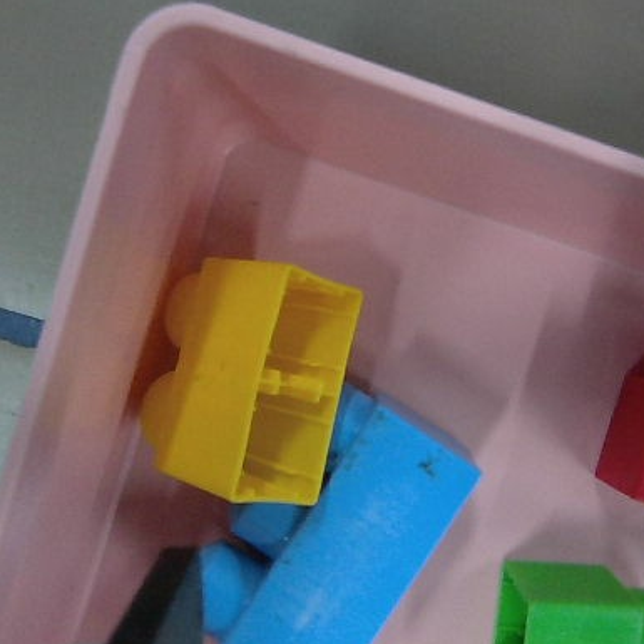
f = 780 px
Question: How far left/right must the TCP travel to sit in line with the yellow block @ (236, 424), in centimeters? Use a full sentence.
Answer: The lateral offset of the yellow block @ (236, 424) from the gripper fingertips is 5.0 centimeters left.

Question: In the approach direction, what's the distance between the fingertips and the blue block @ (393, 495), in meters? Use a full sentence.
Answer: The fingertips would draw level with the blue block @ (393, 495) after a forward move of 0.073 meters.

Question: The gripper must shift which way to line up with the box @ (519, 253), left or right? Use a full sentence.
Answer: For alignment with the box @ (519, 253), the direction of travel is right.

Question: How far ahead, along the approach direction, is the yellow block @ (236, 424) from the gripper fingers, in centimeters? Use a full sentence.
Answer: Along the gripper's pointing direction, the yellow block @ (236, 424) lies ahead of the fingertips by 4.7 centimeters.

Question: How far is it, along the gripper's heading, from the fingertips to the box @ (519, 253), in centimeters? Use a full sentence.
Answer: Moving straight along its axis, the tool tip reaches the level of the box @ (519, 253) after 11.4 centimeters.

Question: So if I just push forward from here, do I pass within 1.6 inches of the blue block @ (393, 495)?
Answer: Yes.

